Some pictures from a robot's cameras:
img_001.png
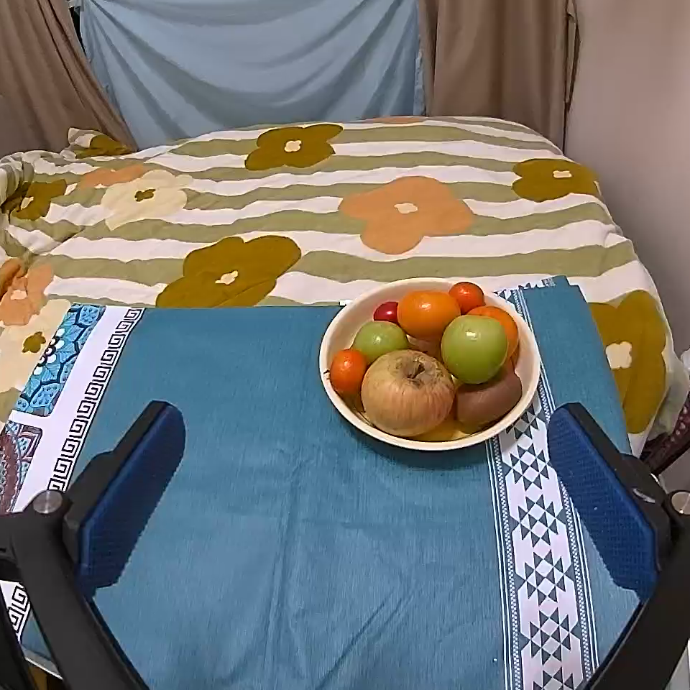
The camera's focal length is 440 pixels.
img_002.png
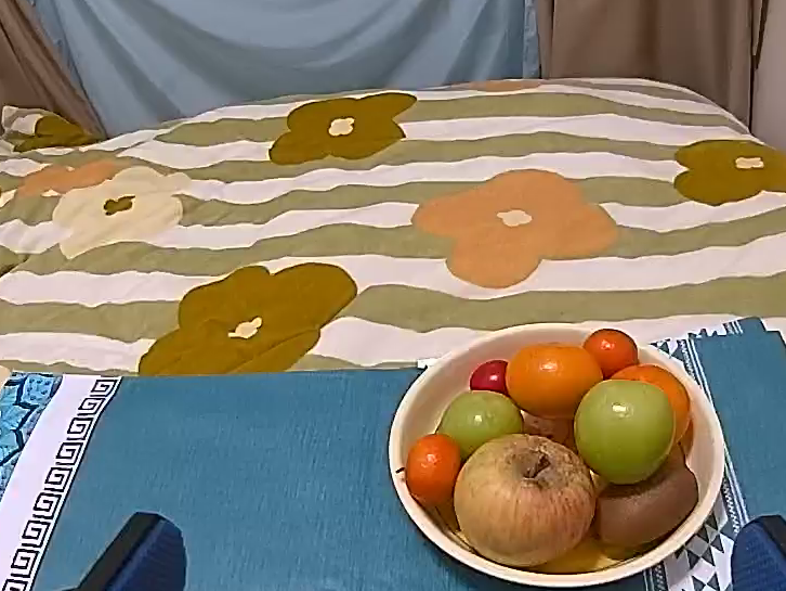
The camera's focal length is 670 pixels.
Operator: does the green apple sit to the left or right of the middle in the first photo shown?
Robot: Right
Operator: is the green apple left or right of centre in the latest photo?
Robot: Right
